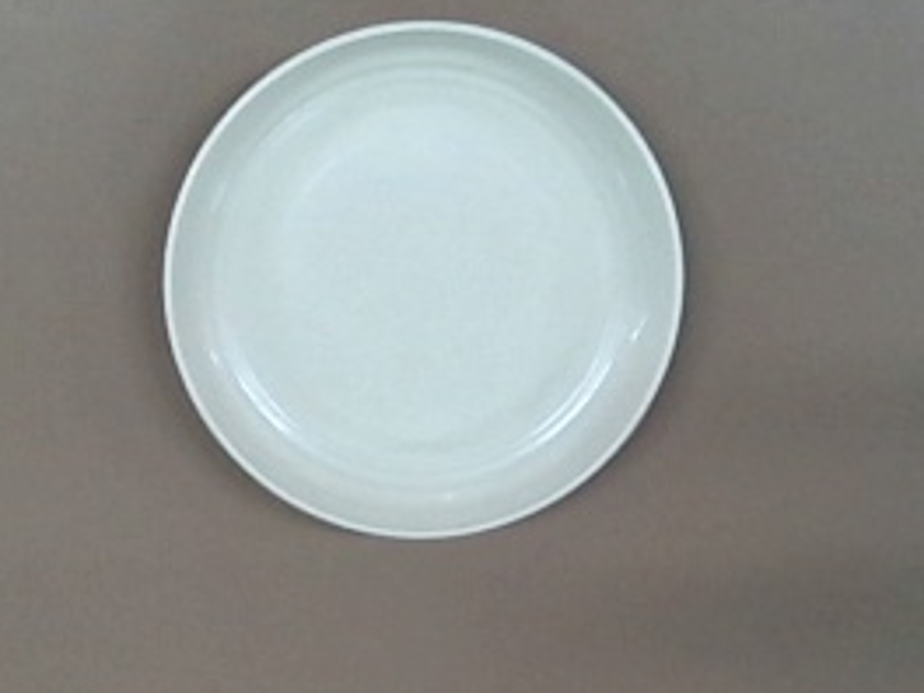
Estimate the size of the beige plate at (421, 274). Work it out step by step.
Actual size ~ 20.0 cm
Edges: (162, 281), (684, 281)
Size in pixels = 684 - 162 = 522 px
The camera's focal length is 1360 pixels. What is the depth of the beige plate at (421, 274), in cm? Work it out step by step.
Depth = focal length * actual size / size in pixels = 1360 * 20.0 / 522 = 52.1 cm
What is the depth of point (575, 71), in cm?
49.9
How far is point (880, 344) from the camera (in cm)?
54.6
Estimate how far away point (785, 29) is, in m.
0.515
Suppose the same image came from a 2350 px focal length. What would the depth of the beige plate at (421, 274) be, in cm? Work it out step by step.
Depth = focal length * actual size / size in pixels = 2350 * 20.0 / 522 = 90.0 cm
